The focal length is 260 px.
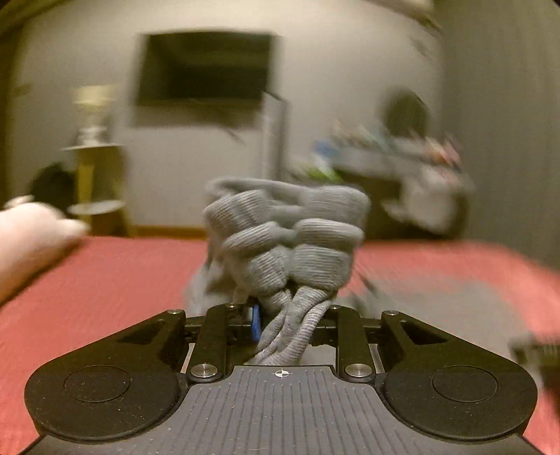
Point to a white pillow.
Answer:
[32,235]

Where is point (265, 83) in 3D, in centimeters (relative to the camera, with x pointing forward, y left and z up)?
(151.8, 10.6, 96.8)

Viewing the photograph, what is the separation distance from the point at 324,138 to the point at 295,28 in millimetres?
845

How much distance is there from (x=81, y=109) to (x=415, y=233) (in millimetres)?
2335

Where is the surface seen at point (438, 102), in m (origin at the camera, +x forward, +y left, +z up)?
(1.712, -1.308, 1.085)

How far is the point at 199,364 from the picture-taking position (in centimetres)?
6.5

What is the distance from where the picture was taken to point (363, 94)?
1633mm

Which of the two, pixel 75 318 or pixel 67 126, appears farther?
pixel 67 126

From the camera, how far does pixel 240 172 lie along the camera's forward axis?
69.92 inches

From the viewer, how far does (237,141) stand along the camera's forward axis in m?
1.704

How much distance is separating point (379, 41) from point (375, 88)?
41.8cm

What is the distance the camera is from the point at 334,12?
1396mm

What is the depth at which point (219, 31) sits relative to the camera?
133.4 centimetres

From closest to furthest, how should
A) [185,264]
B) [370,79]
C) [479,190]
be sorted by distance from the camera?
[185,264] < [479,190] < [370,79]

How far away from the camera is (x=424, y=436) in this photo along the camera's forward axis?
38 millimetres

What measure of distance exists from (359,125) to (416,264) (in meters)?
1.461

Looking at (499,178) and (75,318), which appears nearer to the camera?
(75,318)

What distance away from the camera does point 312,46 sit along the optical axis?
148.0 cm

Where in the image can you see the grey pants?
[291,238]
